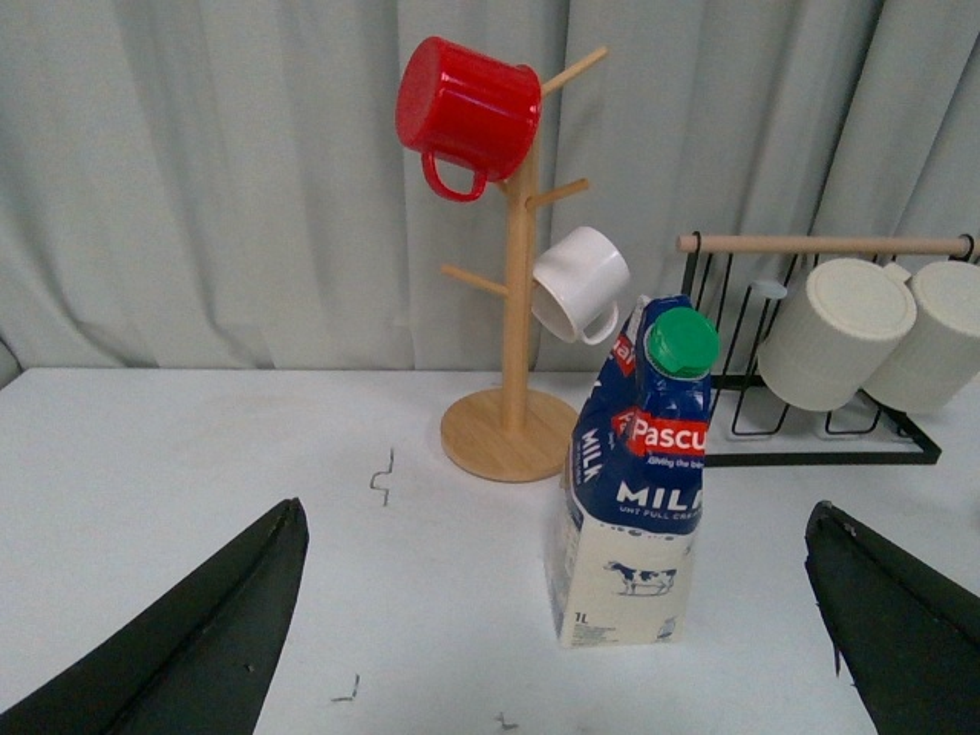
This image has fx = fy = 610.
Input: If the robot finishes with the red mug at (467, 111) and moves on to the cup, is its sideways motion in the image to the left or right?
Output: Right.
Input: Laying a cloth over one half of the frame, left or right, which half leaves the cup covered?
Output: Right.
